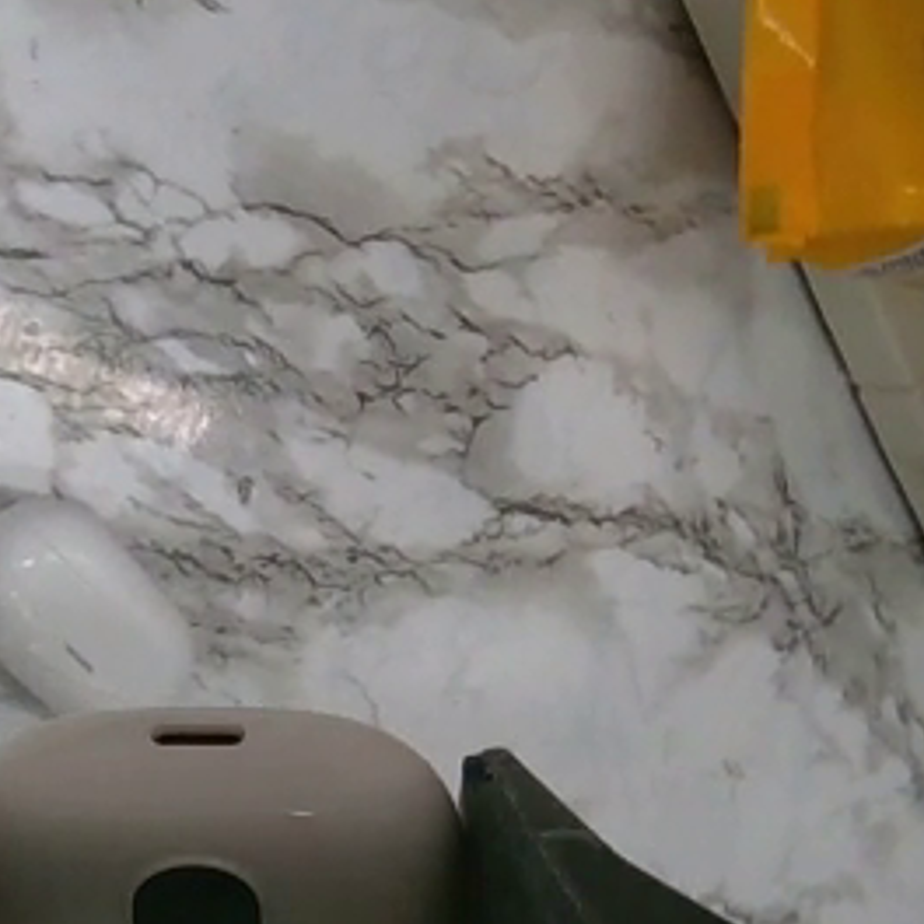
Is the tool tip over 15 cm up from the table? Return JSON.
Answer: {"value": true}
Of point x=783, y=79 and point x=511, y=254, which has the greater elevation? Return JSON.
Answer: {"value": "point x=783, y=79"}
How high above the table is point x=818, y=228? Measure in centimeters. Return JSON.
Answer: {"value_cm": 7.7}
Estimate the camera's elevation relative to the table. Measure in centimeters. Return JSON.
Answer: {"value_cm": 30.5}
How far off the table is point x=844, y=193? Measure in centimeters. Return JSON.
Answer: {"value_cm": 8.1}
